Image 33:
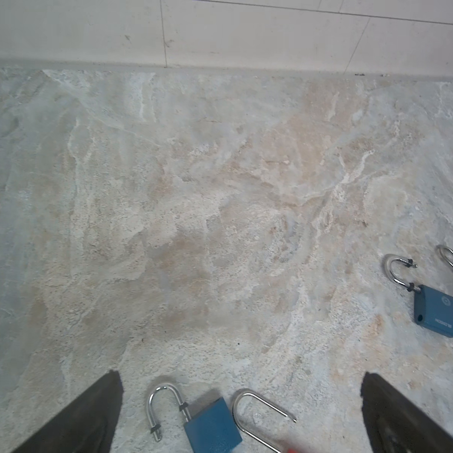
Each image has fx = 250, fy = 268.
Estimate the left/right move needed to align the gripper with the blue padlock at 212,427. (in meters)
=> Left: 0.02 meters
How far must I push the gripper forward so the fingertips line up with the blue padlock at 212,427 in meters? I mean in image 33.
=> 0.06 meters
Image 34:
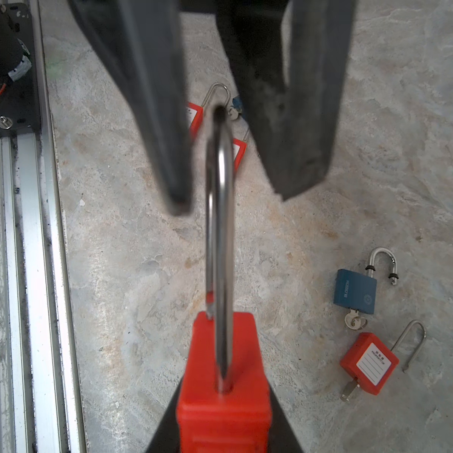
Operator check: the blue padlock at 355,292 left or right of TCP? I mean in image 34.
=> Right
